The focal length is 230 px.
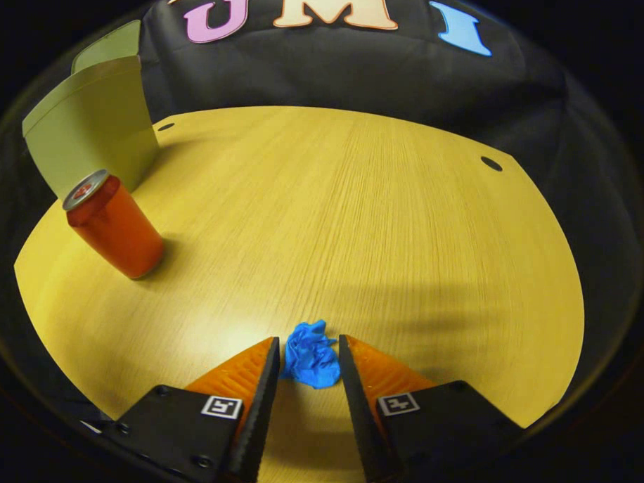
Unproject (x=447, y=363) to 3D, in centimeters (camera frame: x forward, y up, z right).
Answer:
(12.7, -9.6, 9.4)

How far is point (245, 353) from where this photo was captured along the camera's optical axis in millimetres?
106

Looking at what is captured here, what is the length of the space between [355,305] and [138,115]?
0.420 metres

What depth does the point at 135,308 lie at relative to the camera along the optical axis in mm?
143

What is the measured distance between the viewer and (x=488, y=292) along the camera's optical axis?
16.5 cm

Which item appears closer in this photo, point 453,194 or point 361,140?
point 453,194

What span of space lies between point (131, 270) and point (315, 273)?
0.163 meters

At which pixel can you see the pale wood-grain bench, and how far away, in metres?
(350, 217), 0.214 metres

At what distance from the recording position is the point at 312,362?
12.5cm

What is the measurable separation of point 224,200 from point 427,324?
23.2cm

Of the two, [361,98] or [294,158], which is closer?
[294,158]

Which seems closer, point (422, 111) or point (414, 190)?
point (414, 190)

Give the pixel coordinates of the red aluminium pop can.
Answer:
(112, 228)

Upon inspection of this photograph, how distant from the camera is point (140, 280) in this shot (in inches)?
6.40

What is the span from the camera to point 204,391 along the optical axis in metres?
0.068

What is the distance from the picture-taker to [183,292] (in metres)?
0.158

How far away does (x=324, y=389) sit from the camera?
11.7 centimetres

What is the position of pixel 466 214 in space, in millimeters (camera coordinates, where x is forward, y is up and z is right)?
(227, 38, 165)

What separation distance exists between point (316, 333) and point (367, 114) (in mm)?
497
